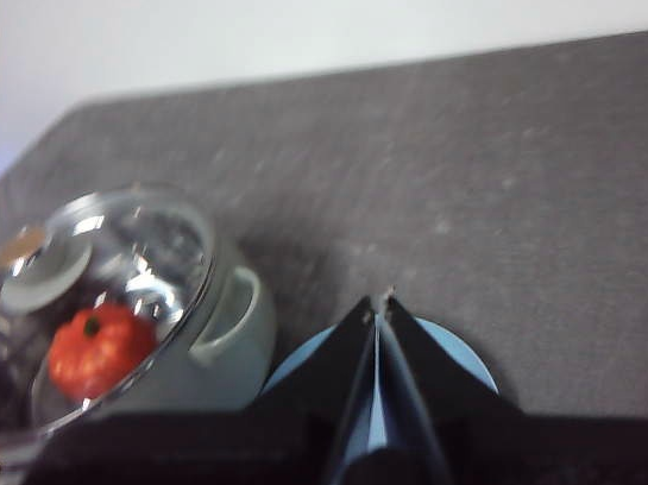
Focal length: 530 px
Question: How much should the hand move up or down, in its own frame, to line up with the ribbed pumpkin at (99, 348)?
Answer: Down 17.4 cm.

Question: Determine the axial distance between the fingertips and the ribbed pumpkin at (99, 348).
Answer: About 22.4 cm.

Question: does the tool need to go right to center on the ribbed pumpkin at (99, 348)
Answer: No

